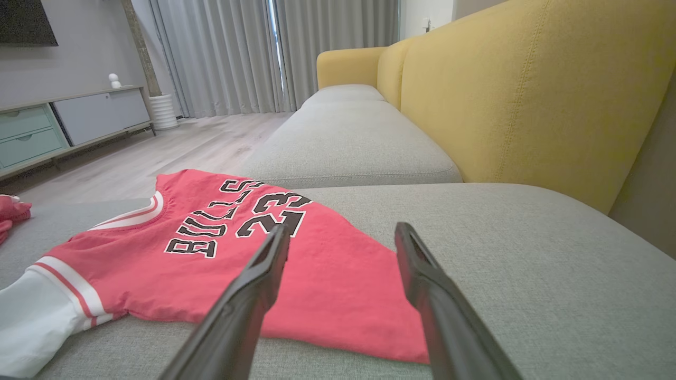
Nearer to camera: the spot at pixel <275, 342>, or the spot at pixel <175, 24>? the spot at pixel <275, 342>
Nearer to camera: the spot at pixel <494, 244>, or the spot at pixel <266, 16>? the spot at pixel <494, 244>
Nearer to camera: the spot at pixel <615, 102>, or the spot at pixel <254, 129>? the spot at pixel <615, 102>
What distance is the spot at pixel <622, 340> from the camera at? approx. 17.4 cm
